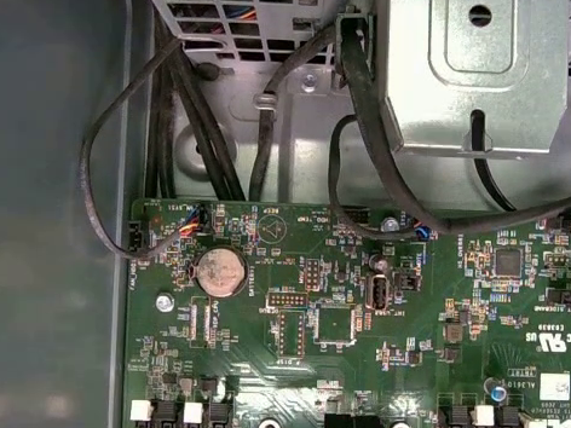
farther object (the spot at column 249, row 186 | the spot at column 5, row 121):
the spot at column 249, row 186
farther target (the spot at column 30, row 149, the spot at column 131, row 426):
the spot at column 131, row 426
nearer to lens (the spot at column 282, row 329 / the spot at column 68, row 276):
the spot at column 68, row 276
